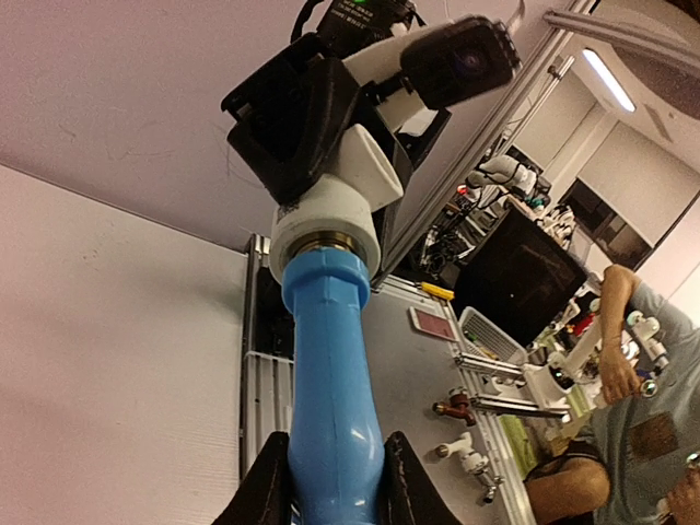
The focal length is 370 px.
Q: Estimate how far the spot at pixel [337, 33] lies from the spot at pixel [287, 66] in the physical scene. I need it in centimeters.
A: about 8.2 cm
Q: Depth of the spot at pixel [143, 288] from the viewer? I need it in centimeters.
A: about 55.9 cm
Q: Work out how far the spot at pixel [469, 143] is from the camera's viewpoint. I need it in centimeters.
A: about 70.2 cm
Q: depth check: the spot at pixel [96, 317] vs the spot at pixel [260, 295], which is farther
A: the spot at pixel [260, 295]
